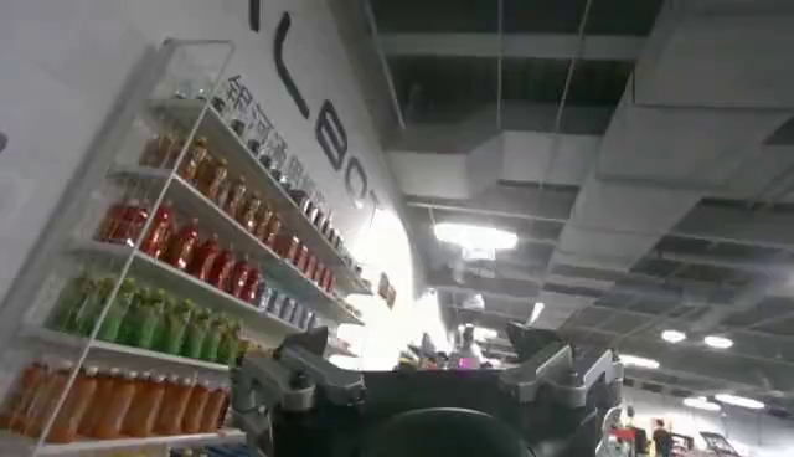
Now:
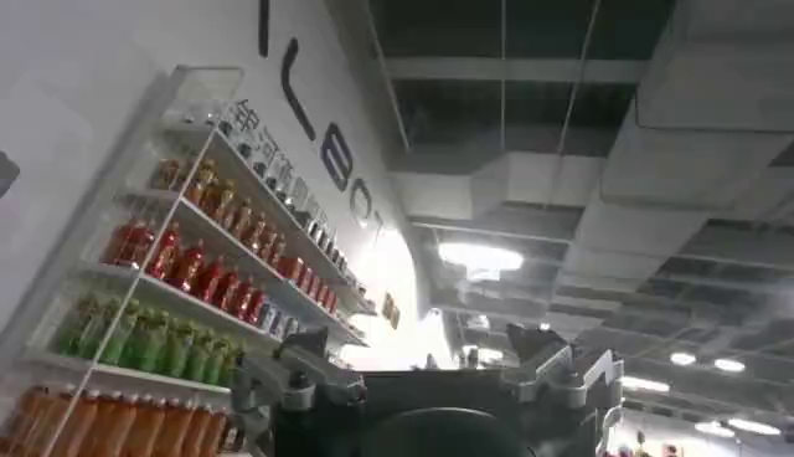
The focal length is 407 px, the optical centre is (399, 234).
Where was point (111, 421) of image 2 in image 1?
[110, 397]
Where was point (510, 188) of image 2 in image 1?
[506, 167]
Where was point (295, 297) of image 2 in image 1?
[292, 276]
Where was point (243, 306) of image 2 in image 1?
[240, 284]
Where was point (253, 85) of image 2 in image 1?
[245, 60]
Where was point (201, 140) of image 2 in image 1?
[193, 117]
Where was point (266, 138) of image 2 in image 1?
[259, 116]
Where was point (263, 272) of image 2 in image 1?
[259, 251]
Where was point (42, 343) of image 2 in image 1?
[39, 320]
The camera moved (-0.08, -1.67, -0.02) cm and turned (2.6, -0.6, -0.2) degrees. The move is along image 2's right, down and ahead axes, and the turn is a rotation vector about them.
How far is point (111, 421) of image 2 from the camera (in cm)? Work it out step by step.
Match in image 1: (110, 397)
Lens distortion: small
With the camera's turn undone = (110, 397) rotated by (-2.6, 0.6, 0.2) degrees = (110, 417)
Shift in y = 417 - 421 = -4 px, too small to triangulate
Depth by eye ~ 144.7 cm
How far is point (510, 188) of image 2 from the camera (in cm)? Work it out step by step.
Match in image 1: (506, 167)
Lens distortion: small
With the camera's turn undone = (506, 167) rotated by (-2.6, 0.6, 0.2) degrees = (510, 186)
Shift in y = 186 - 188 = -2 px, too small to triangulate
Depth by eye ~ 517.6 cm
